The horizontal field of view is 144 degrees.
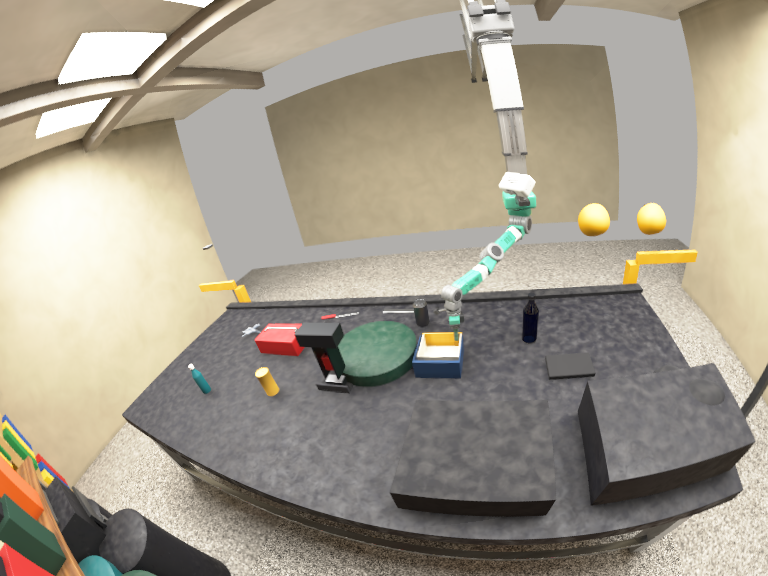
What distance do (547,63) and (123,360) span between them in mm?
7159

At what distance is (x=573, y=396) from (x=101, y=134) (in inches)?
162.39

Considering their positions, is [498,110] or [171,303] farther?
[171,303]

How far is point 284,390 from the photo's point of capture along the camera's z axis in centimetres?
144.9

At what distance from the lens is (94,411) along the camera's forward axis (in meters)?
2.005

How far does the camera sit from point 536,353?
1.296 meters

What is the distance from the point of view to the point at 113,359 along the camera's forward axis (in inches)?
92.99

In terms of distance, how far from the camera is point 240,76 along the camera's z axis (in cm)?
249.3

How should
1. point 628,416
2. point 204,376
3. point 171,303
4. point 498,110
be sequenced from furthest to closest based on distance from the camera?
point 171,303 > point 204,376 > point 498,110 > point 628,416

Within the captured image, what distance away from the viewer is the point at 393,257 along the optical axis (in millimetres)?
4814

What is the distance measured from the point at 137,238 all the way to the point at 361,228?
159.75 inches

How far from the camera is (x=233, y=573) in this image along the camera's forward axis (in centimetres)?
108.9

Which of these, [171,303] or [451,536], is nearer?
[451,536]

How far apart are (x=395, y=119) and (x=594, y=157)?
3507 mm

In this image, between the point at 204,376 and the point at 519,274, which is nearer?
the point at 204,376

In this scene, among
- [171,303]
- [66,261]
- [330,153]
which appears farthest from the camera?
[330,153]

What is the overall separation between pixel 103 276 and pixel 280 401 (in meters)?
2.781

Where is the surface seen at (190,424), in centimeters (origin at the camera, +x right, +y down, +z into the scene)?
(-103.7, 73.1, 129.5)

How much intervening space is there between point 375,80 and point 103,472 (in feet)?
21.599

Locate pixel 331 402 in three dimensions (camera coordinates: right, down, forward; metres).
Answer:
(-0.241, 0.526, 1.323)

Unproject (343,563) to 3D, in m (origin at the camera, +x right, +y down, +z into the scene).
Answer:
(-0.220, 1.497, 1.173)

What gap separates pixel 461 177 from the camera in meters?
4.906

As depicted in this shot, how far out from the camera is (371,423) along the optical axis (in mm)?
1173
